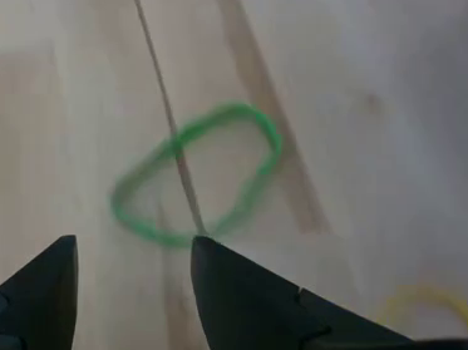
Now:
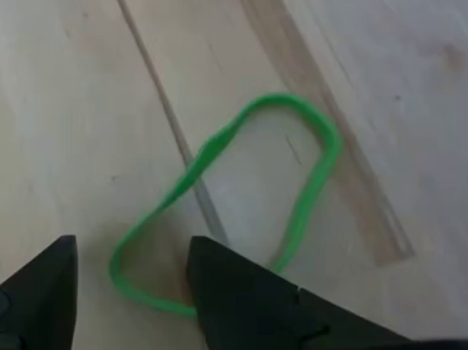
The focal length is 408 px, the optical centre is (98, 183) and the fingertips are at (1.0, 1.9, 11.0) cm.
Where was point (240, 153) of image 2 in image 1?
[214, 146]
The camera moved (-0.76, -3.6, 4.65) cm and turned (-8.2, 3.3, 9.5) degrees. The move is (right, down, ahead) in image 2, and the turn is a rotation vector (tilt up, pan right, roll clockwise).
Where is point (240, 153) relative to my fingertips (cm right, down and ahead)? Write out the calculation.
In image 1: (214, 146)
Lens distortion: small
With the camera's turn undone = (214, 146) rotated by (8.2, -3.3, -9.5) degrees = (179, 70)
Disparity in y = 70 - 153 = -83 px
Pixels from centre = 70 - 183 = -113 px
Depth = (focal length * move down - pixels from centre * move ahead) / disparity = (408 * (-3.6) - (-113) * 4.65) / (-83) = (-1468.8 - (-525.45)) / (-83) = -943.35 / (-83) = 11.4 cm
Right of the camera = (x - centre x) * depth / focal length = (240 - 98) * 11.4 / 408 = 4.0 cm
Down from the camera = (y - centre y) * depth / focal length = (153 - 183) * 11.4 / 408 = -0.8 cm
From the fingertips = (right, down, depth) - fingertips = (4.0, -0.8, 11.4) - (1.0, 1.9, 11.0) = (3.0, -2.7, 0.4) cm
Between the fingers? no
